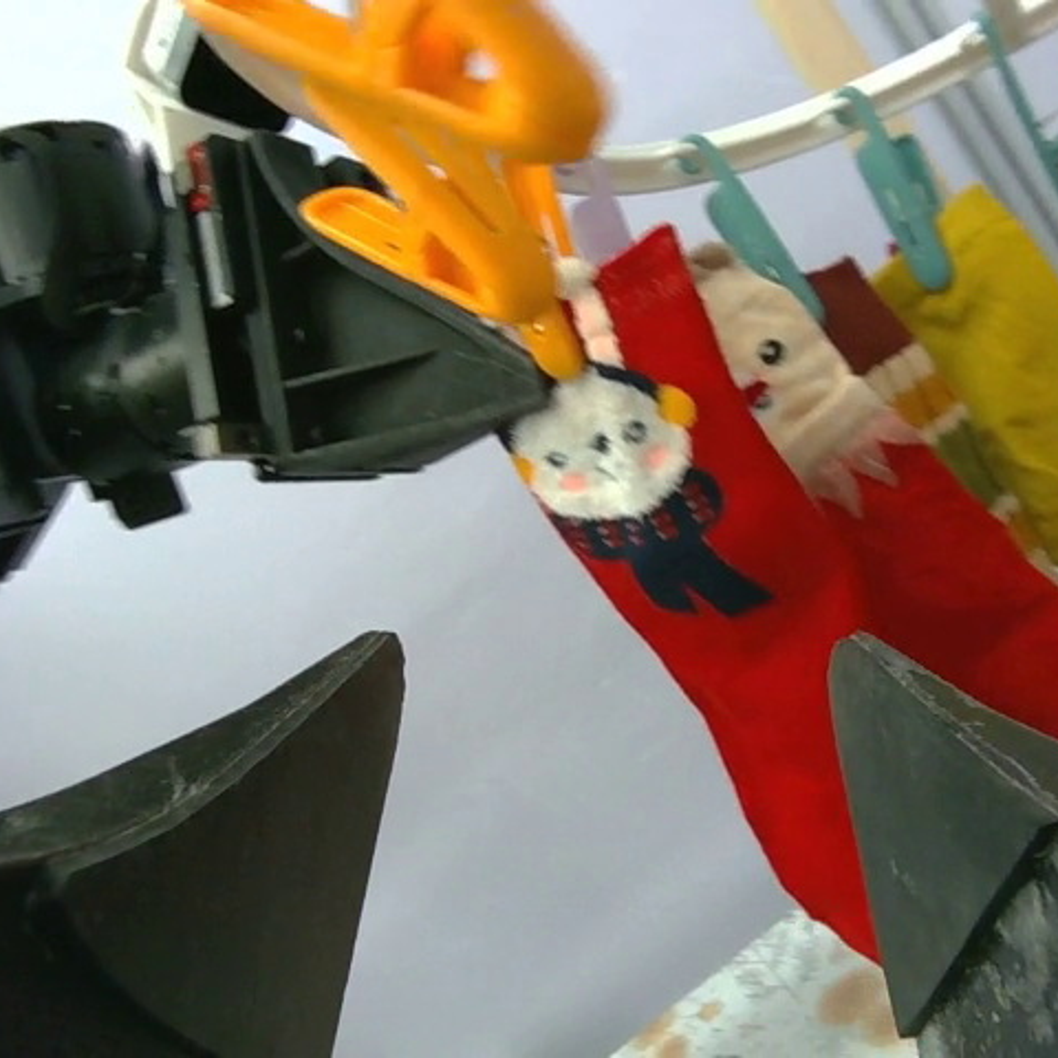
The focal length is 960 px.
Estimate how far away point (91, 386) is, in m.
0.309
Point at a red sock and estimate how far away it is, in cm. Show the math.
Location: (704, 541)
Endpoints: (657, 652), (845, 550)
Size in pixels = √((845 − 657)² + (652 − 550)²) = 214 px
Real size ≈ 5.9 cm
Distance from the camera = focal length × real size / size in pixels = 960 × 5.9 / 214 = 26.5 cm
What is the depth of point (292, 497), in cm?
68.8
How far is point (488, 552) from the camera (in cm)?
71.3
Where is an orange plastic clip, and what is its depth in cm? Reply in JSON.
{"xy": [433, 109], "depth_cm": 17.5}
